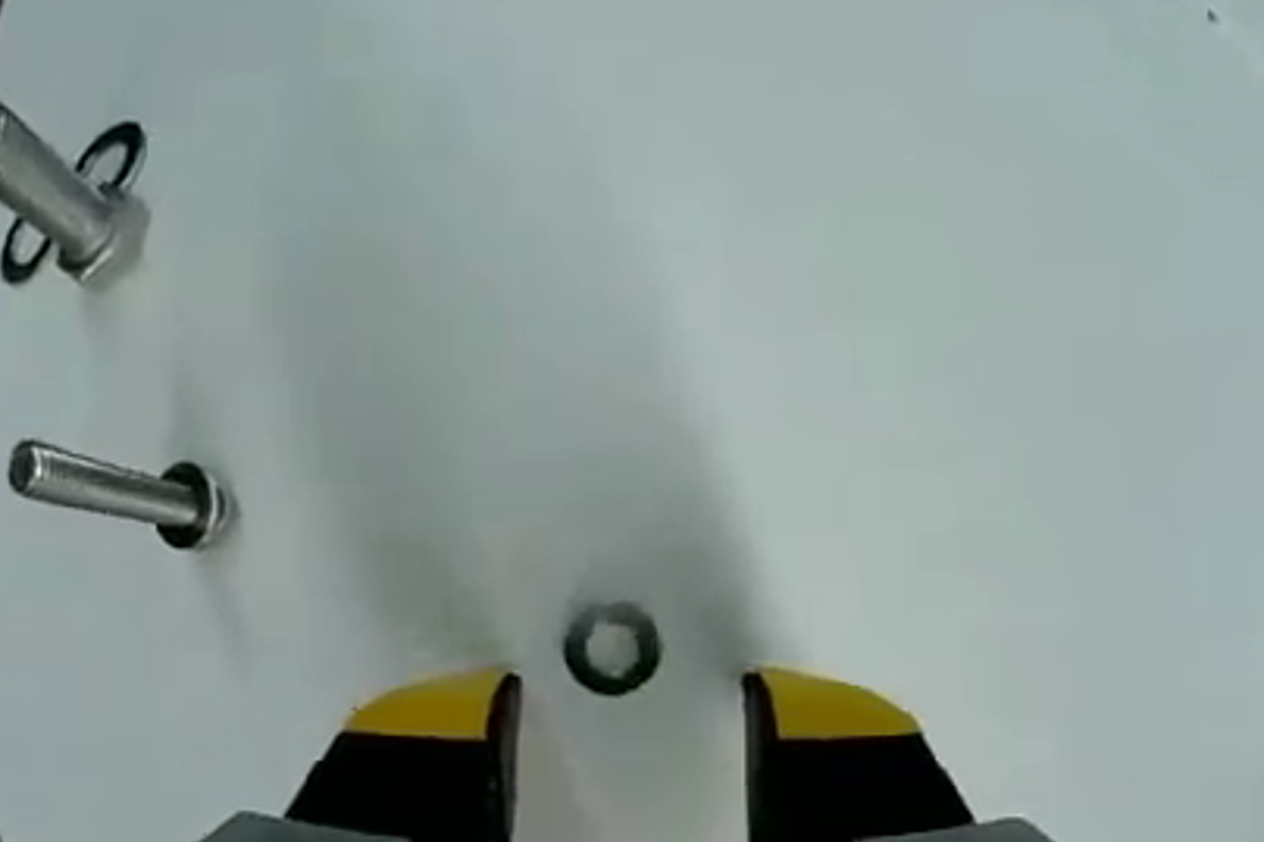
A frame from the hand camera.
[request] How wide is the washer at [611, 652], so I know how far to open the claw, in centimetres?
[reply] 1.9 cm
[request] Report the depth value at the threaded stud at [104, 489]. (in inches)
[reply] 3.7 in
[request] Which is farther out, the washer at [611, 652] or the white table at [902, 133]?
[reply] The white table
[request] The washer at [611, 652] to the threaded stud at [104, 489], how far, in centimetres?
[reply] 10.2 cm
